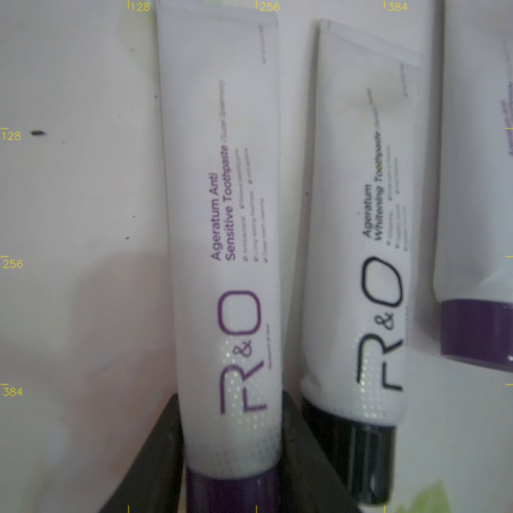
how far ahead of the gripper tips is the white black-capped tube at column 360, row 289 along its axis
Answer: 1 cm
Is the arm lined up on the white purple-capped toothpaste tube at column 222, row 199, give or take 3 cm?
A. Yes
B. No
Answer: B. No
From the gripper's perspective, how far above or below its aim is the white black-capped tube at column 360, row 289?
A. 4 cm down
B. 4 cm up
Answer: B. 4 cm up
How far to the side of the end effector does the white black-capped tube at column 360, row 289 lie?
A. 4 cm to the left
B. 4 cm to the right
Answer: B. 4 cm to the right
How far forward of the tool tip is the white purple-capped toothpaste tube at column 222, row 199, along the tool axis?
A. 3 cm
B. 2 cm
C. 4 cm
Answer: B. 2 cm
